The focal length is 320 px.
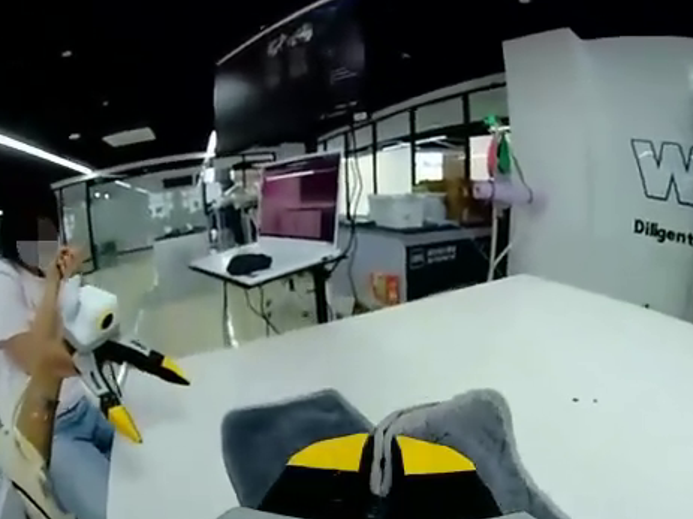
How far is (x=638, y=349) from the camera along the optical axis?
408mm

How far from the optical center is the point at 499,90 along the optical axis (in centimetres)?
306.2

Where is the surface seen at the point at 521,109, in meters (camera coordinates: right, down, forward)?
(1.478, -1.359, 2.243)

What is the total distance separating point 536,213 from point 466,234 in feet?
2.121

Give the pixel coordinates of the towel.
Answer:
(506, 443)

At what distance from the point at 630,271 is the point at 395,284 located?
6.250 ft

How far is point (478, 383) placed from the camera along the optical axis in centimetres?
41.1

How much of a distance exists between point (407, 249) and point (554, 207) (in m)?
1.290

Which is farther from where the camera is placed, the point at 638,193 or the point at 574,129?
the point at 574,129

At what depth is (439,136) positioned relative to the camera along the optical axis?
4.025 m

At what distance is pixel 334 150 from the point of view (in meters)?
0.737

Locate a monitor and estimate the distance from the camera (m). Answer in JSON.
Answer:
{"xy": [297, 204], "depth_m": 0.829}

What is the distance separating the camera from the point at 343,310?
2473mm

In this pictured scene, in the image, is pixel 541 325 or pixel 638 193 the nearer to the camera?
pixel 541 325

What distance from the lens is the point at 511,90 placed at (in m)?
2.282

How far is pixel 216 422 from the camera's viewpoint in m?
0.355

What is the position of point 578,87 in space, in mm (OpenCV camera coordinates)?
(1811, -1479, 1774)

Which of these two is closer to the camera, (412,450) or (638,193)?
(412,450)

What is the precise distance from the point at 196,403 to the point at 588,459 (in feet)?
1.713
